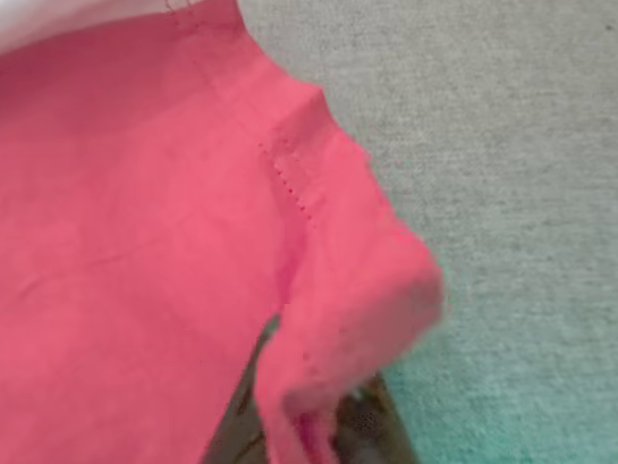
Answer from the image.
* **farther from camera (the surface at (549, 297) vs the surface at (572, 25)):** the surface at (572, 25)
* **the surface at (592, 212) depth value:** 118 mm
* **depth of the surface at (388, 18):** 156 mm
* **the surface at (341, 19) depth value:** 156 mm
* **Euclidean the surface at (592, 212)–the surface at (349, 36):** 75 mm
* **the surface at (516, 17) distance to camera:** 155 mm
